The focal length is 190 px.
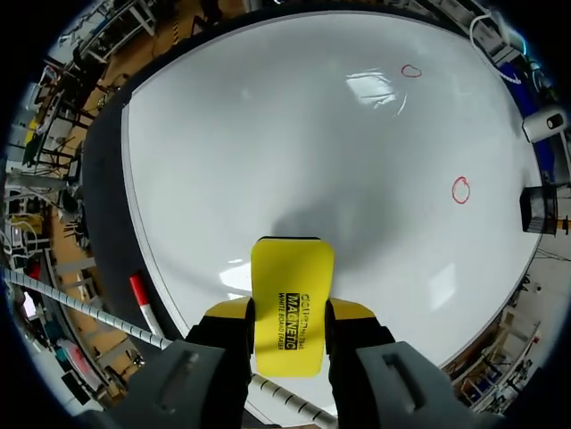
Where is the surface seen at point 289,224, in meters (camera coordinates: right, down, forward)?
(-0.001, 0.005, 0.155)

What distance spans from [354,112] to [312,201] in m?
0.097

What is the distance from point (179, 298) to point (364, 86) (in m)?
0.295

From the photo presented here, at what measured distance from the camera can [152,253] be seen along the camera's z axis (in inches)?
6.36

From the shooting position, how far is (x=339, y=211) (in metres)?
0.153

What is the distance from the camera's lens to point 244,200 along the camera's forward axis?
15.6cm

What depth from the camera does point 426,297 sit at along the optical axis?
0.150m

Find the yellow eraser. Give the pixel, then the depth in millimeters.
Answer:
[292,277], 96 millimeters

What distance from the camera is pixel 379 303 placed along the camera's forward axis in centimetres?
15.3

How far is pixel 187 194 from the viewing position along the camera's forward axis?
0.158 metres

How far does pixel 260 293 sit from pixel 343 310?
0.045 meters

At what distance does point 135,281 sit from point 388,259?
0.282 m

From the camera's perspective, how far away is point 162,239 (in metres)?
0.160

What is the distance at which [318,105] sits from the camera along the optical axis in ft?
0.498

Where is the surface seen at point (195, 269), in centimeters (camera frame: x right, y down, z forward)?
(-9.0, 4.8, 15.9)

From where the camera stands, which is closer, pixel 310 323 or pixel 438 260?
pixel 310 323

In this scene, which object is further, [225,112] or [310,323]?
[225,112]
